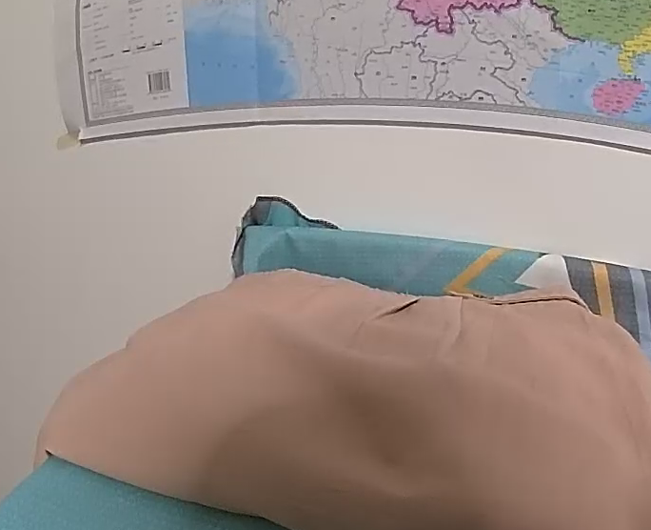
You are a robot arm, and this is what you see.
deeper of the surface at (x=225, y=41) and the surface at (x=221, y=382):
the surface at (x=225, y=41)
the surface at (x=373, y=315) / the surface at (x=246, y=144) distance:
24.8cm
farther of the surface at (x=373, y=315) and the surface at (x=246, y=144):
the surface at (x=246, y=144)
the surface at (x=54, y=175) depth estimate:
61.3cm
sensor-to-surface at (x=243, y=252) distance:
51.7cm
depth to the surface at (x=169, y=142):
54.0cm
